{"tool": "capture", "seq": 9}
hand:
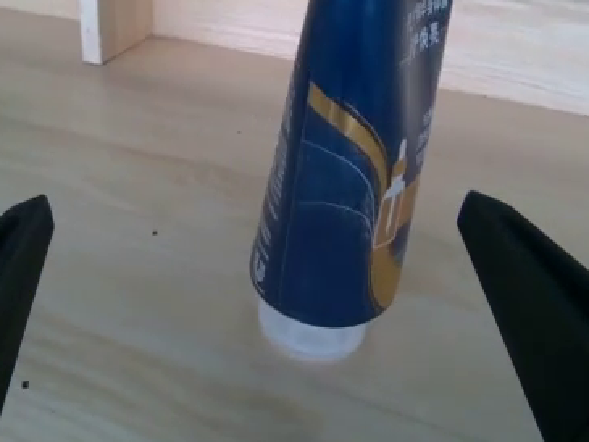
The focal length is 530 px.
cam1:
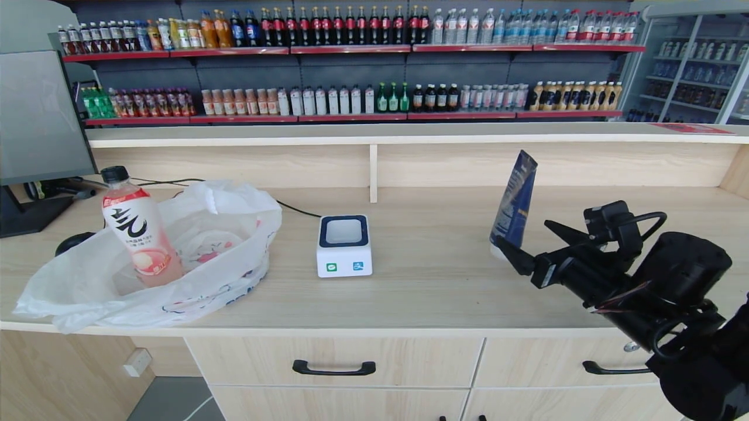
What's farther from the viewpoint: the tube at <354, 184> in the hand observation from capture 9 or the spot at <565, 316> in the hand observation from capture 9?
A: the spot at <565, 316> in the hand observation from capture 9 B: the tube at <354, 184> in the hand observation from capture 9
B
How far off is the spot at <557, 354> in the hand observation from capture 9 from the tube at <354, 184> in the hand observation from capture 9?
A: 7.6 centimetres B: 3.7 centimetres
A
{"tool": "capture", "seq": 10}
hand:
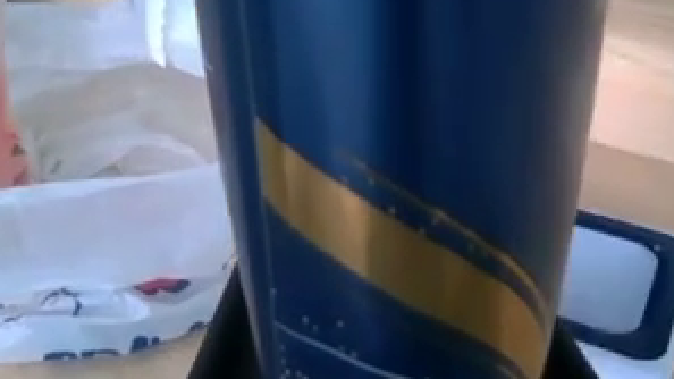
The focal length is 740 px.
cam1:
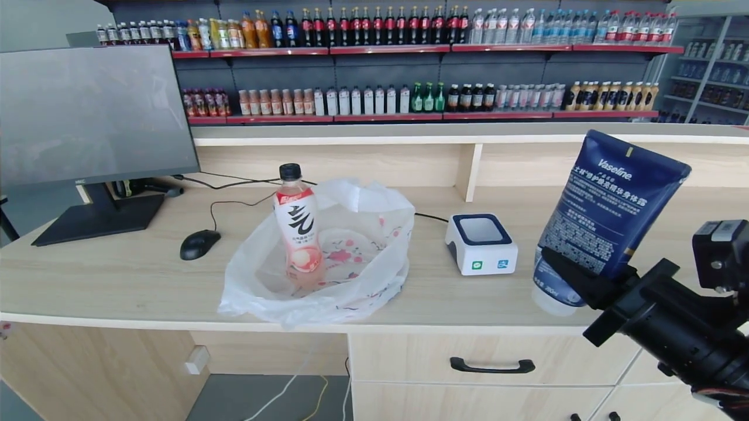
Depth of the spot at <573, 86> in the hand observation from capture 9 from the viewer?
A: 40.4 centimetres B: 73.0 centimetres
A
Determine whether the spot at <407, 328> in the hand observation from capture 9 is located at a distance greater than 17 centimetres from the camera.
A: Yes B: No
A
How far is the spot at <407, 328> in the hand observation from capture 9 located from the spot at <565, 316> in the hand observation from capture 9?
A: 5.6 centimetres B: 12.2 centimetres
B
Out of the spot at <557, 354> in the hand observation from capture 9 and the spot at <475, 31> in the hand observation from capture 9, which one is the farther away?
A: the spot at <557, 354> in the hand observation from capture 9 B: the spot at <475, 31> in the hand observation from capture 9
B
